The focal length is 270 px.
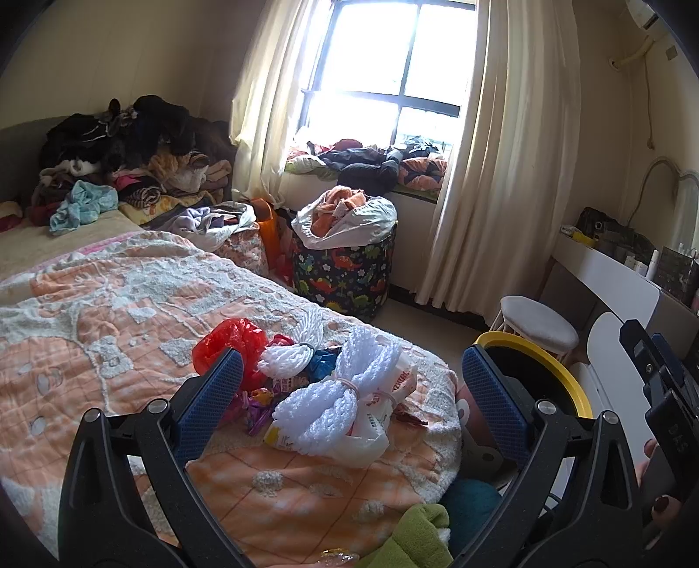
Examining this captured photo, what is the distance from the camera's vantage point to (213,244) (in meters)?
1.168

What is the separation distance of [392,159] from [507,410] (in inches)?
61.34

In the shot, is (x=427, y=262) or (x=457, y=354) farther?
(x=427, y=262)

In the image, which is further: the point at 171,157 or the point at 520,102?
the point at 171,157

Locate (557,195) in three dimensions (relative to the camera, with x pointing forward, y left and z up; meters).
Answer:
(0.990, -1.028, 0.409)

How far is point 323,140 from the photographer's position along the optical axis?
1930 millimetres

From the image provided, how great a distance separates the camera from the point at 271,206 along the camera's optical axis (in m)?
1.656

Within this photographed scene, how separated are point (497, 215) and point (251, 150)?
5.046ft

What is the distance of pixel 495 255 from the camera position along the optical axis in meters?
1.258

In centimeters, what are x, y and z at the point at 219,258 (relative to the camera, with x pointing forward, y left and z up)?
(60.1, 31.6, 4.8)

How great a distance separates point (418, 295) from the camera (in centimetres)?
139.0

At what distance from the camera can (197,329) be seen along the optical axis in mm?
334

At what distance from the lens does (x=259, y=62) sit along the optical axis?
53.44 inches

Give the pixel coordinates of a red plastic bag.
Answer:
(231, 341)

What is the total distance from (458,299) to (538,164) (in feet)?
2.730

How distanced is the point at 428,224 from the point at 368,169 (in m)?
0.451

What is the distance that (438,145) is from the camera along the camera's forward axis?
1526 mm

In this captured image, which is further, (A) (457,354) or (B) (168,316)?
(A) (457,354)

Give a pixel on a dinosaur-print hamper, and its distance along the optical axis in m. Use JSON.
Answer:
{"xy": [344, 267], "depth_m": 1.209}
